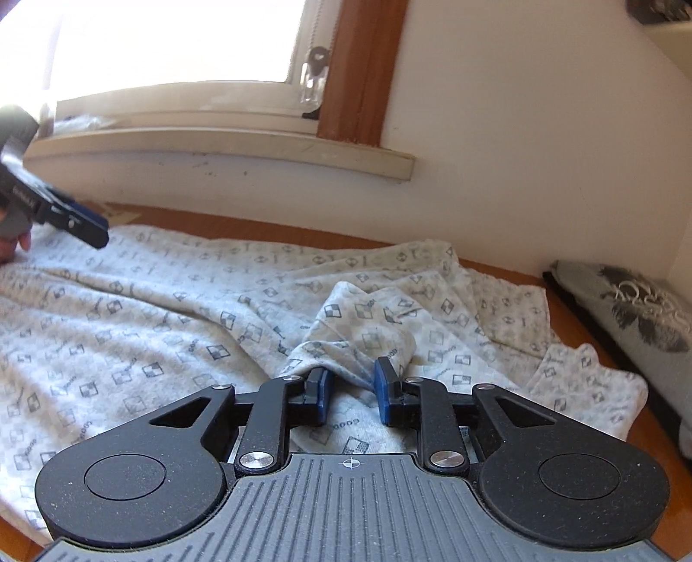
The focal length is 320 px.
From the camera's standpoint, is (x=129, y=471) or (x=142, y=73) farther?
(x=142, y=73)

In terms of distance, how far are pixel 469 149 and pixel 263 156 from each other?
241 millimetres

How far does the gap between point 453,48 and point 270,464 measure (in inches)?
16.25

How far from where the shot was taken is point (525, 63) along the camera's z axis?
0.283 m

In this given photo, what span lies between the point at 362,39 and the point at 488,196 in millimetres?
243

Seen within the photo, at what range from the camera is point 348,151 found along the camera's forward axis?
12.99 inches

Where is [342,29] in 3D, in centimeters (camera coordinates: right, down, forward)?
(-1.2, -30.1, 27.7)

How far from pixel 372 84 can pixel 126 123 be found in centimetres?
39.9

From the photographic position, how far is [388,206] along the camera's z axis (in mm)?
381

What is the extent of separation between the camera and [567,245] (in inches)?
15.52

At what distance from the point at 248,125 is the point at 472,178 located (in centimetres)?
30.1

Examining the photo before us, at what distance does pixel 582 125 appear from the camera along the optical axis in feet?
1.033

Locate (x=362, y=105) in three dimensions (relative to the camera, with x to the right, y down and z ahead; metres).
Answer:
(0.010, -0.210, 0.317)

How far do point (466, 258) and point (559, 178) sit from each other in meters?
0.178

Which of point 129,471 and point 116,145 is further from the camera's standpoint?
point 116,145

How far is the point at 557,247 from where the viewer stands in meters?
0.396

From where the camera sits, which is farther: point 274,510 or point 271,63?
point 271,63

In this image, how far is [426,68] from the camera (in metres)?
0.297

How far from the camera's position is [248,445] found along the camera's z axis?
62 mm

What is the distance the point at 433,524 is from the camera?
1.60 inches

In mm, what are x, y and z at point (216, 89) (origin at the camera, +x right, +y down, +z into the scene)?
(-196, -294, 367)
